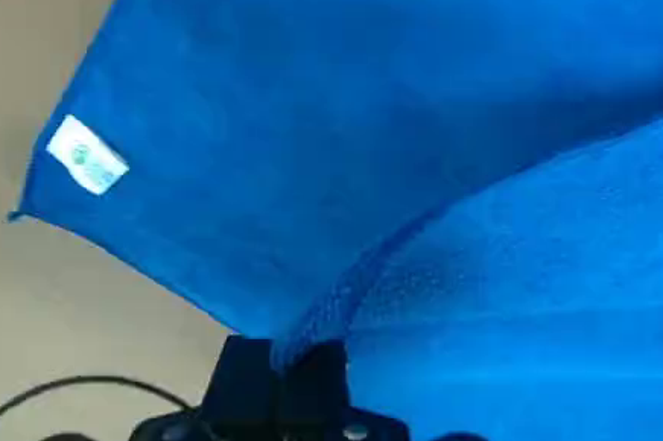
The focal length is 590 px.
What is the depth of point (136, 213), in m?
0.28
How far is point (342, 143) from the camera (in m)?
0.25
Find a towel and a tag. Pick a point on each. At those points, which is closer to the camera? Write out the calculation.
Towel: at (470, 38), depth ≈ 22.1 cm
Tag: at (88, 155), depth ≈ 26.9 cm
Depths: 22.1 < 26.9
Closer: towel
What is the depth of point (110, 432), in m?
0.36
